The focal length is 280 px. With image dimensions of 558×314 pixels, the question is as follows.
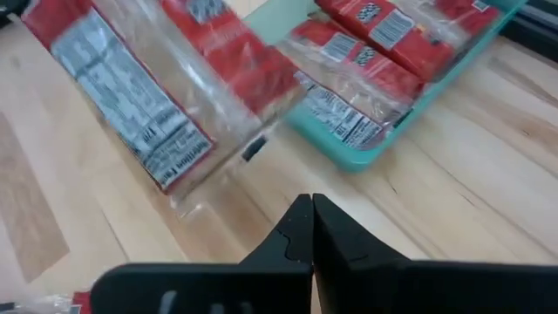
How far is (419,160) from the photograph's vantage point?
0.906 feet

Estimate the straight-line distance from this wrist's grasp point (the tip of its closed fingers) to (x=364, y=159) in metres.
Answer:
0.129

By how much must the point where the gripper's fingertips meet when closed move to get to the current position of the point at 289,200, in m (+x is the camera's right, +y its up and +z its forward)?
(-0.004, -0.021, 0.168)

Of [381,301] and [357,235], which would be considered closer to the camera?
[381,301]

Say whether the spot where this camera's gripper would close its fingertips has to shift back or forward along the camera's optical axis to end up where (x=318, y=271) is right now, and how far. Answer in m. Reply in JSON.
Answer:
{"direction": "back", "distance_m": 0.025}

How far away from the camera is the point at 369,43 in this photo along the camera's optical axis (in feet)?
0.914

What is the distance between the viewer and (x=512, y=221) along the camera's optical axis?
0.243 m

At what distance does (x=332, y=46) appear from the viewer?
10.70 inches

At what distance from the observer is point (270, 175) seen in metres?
0.290

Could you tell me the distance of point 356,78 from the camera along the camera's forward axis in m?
0.248

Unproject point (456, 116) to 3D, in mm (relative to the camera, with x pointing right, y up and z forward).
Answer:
(178, 45, 289)

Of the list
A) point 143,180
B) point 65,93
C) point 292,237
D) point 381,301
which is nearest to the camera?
point 381,301

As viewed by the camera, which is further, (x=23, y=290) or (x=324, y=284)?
(x=23, y=290)

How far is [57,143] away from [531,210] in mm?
510

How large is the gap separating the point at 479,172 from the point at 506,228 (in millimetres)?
53

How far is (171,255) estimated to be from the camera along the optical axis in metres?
0.270

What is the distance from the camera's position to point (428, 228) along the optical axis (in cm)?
25.0

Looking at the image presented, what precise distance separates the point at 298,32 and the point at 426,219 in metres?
0.214

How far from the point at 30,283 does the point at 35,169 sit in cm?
13.2

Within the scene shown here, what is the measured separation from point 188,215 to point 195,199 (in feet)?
0.059

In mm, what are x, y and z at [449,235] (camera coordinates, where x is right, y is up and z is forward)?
(145, -66, 245)

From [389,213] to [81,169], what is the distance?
1.117 feet

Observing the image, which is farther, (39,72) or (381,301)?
(39,72)

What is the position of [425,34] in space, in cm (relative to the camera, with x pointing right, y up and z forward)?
(13.6, 12.1, 26.9)

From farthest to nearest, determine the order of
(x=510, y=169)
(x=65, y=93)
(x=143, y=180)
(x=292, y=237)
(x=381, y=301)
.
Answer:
1. (x=65, y=93)
2. (x=143, y=180)
3. (x=510, y=169)
4. (x=292, y=237)
5. (x=381, y=301)

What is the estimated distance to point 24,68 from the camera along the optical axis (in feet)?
1.352

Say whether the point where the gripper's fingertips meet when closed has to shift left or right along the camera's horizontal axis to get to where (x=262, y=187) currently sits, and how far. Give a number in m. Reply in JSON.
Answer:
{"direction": "left", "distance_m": 0.031}
